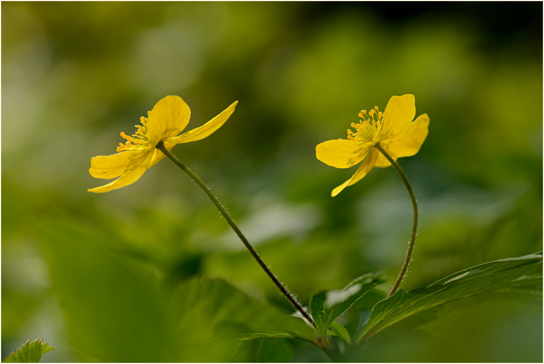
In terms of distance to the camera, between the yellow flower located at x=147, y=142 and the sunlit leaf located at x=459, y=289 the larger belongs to the yellow flower.
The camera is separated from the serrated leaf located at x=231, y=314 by 87 millimeters.
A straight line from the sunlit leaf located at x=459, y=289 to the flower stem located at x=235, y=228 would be 28 millimeters long.
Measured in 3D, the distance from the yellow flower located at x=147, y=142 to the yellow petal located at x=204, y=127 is 11 millimeters.
